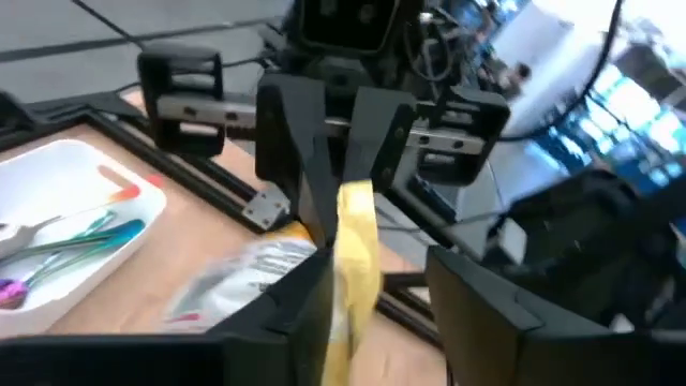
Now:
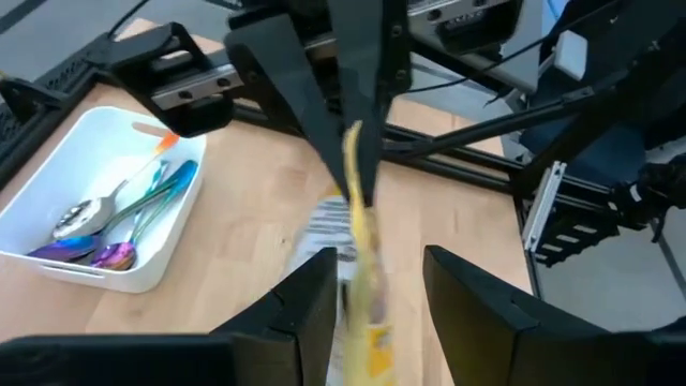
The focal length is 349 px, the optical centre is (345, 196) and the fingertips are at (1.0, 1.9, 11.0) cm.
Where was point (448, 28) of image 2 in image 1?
[425, 160]
